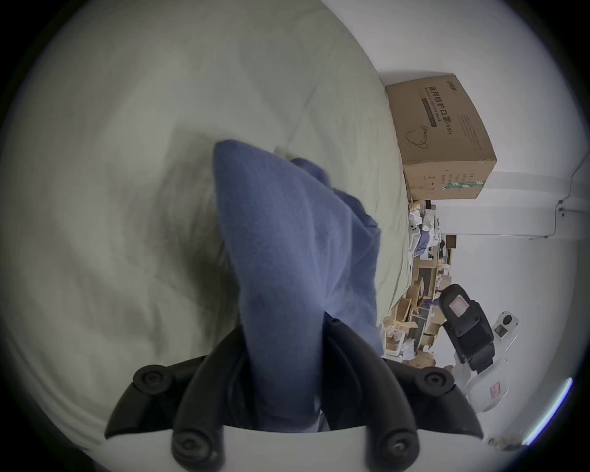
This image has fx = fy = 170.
**Question:** Which is closer to the camera if you compare the point at (367, 201) and the point at (204, 352)? Use a full sentence.
**Answer:** Of the point at (367, 201) and the point at (204, 352), the shallower in depth is the point at (204, 352).

**Question:** Which is closer to the camera if you compare the point at (310, 84) and the point at (444, 237)? Use a full sentence.
**Answer:** Of the point at (310, 84) and the point at (444, 237), the shallower in depth is the point at (310, 84).

**Question:** Which is closer to the camera if you compare the point at (391, 250) and the point at (405, 273)? Use a full sentence.
**Answer:** Of the point at (391, 250) and the point at (405, 273), the shallower in depth is the point at (391, 250).

**Question:** how far is it the point at (391, 250) to the point at (444, 237)
Round it. Use a full sentence.
**Answer:** The real-world distance between the point at (391, 250) and the point at (444, 237) is approximately 274 cm.

**Question:** How far into the scene is the point at (278, 132), counting from the camera? Round it. Use a full sentence.
**Answer:** The z-distance from the camera to the point at (278, 132) is 14 cm.

